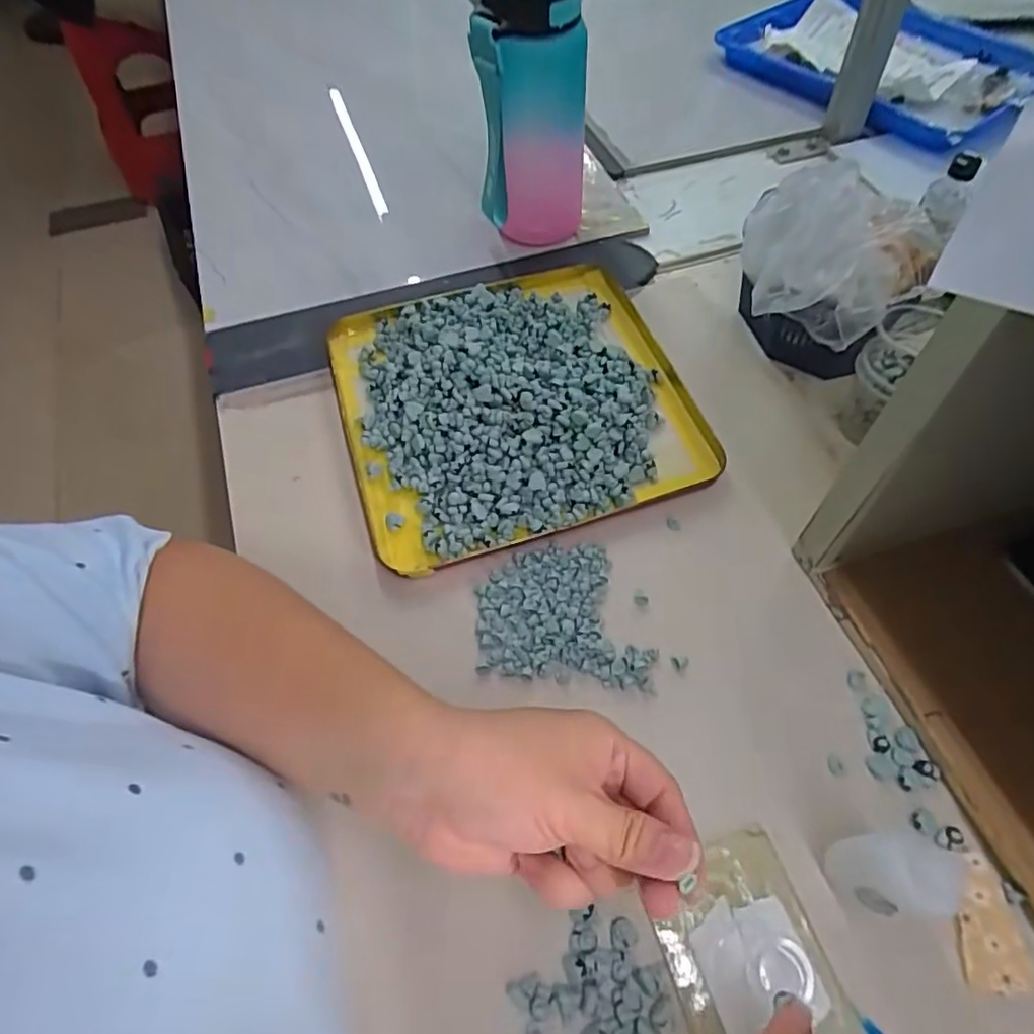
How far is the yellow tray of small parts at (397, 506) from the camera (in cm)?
46.2
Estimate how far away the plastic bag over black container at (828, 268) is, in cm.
43.4
